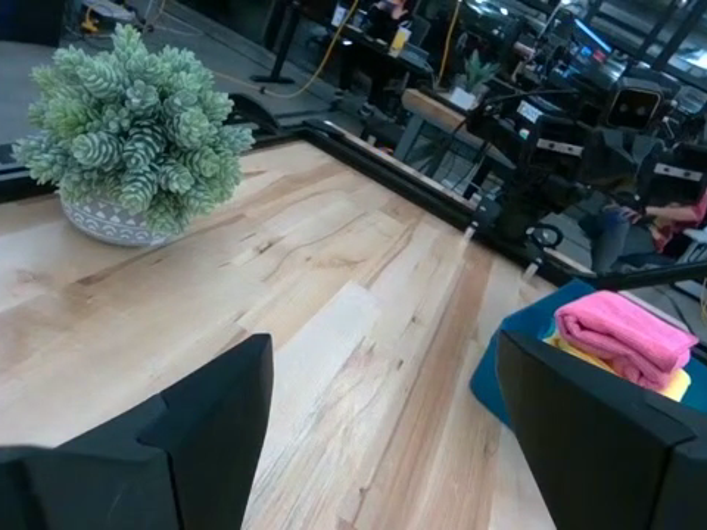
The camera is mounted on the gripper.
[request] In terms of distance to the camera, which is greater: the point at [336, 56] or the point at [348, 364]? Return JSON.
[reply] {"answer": "point at [336, 56]"}
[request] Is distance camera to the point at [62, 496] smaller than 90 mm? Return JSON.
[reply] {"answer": true}
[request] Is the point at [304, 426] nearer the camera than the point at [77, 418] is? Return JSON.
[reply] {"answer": false}
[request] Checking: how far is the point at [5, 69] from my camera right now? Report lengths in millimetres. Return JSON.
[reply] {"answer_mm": 2332}
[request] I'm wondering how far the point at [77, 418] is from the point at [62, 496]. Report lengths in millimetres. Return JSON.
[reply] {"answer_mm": 225}
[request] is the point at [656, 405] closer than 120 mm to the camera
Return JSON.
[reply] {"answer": true}
